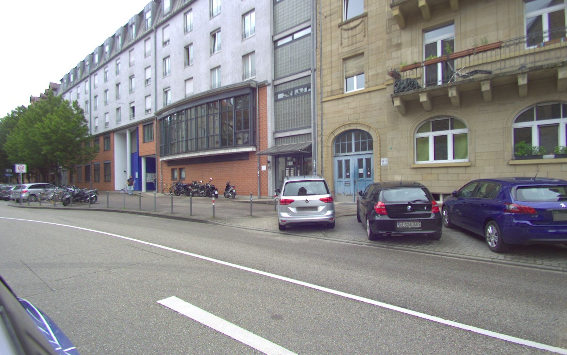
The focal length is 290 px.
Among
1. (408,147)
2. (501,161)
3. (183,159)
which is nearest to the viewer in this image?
(501,161)

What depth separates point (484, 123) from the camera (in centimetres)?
1088

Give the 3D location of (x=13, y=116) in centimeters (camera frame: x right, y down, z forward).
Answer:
(-4307, -952, 4785)

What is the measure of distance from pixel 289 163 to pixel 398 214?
11.4m

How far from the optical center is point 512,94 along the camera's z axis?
34.0ft

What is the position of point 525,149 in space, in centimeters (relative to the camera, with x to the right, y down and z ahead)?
(854, -90, 1022)

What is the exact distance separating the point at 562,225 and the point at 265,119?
50.6 feet

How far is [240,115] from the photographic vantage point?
23.6 metres

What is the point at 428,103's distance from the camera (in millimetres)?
11722

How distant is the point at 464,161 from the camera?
37.9ft

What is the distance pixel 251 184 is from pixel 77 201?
11.6 m

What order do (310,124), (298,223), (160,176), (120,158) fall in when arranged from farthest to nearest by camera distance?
(120,158), (160,176), (310,124), (298,223)

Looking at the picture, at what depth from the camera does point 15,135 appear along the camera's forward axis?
42598mm

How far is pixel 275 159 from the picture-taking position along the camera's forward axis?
18.8 metres

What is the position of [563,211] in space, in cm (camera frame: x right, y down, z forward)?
(505, 61, 524)

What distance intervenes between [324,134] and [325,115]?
100cm

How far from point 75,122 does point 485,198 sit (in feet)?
122

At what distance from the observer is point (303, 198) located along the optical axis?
8.48m

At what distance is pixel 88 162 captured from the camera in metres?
33.7

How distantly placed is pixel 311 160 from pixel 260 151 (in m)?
3.38

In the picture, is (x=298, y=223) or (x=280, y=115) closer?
(x=298, y=223)

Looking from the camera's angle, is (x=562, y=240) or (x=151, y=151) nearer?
(x=562, y=240)
